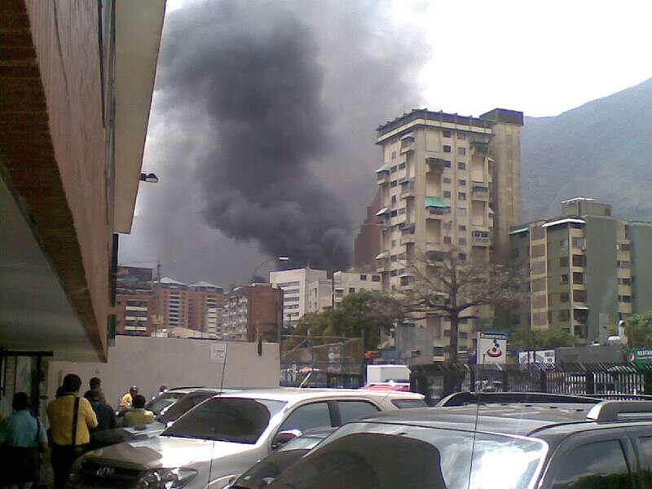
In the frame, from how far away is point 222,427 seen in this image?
723 cm

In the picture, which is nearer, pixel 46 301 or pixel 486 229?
pixel 46 301

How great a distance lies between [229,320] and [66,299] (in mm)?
11399

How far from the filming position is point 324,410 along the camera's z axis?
7691mm

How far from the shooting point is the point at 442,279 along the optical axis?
130ft

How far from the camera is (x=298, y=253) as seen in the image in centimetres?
6150

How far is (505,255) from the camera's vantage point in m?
45.8

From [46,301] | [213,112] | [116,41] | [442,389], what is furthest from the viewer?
[213,112]

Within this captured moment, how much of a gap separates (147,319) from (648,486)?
986 inches

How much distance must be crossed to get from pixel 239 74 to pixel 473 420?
5181cm

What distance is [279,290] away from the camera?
25.9 meters

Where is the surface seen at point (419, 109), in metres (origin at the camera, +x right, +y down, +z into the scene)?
(5.11, -7.39, 47.50)

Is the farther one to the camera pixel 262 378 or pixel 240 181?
pixel 240 181

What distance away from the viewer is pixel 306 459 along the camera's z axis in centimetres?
399

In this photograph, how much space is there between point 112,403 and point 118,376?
29.3 inches

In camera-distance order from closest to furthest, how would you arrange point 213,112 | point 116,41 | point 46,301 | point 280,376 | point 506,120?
1. point 46,301
2. point 116,41
3. point 280,376
4. point 506,120
5. point 213,112

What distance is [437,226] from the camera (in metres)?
49.1

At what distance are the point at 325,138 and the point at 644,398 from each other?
55.6m

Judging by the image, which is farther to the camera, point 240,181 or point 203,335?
point 240,181

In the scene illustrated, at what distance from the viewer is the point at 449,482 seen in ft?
10.9

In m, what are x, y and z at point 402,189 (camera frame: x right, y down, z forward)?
(4.19, -3.02, 47.66)

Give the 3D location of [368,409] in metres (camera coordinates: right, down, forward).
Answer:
(0.40, 1.55, 8.16)

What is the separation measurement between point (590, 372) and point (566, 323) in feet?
92.7
